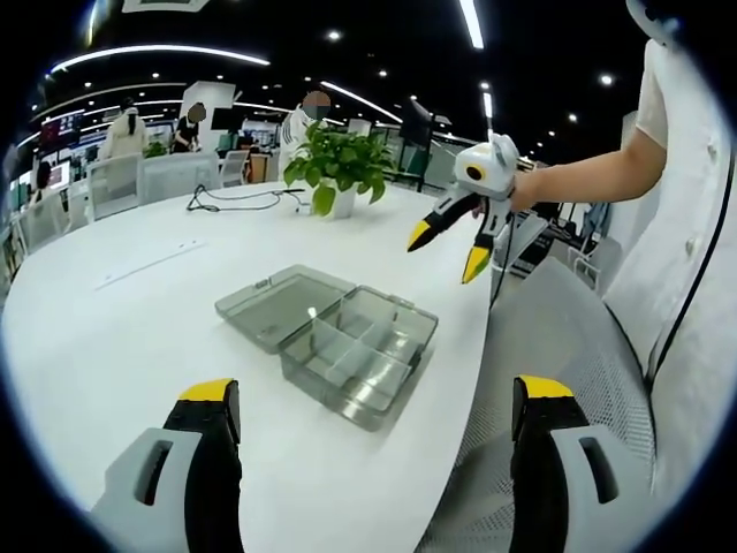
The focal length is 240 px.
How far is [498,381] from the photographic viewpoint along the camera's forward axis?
257 millimetres

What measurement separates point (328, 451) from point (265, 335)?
0.135 m

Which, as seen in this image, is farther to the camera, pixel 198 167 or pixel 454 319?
pixel 198 167

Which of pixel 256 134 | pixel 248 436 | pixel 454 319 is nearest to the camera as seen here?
pixel 248 436

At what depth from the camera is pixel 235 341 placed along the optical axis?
24.9 cm

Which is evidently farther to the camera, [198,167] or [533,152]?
[533,152]

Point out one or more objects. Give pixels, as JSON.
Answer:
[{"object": "mesh chair", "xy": [553, 346]}]

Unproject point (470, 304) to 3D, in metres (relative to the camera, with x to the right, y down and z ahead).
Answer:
(0.185, 0.056, 0.433)

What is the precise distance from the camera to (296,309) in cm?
29.2

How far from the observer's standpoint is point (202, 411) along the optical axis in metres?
0.063

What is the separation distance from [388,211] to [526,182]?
0.748 meters

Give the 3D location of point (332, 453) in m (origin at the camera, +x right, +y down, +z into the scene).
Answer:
(-0.035, 0.152, 0.164)

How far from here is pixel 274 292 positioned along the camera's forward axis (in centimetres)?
31.6

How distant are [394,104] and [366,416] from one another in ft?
19.175

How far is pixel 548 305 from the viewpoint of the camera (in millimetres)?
277

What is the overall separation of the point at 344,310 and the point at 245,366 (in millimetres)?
143

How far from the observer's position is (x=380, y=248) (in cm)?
60.2

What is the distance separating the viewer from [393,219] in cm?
88.3
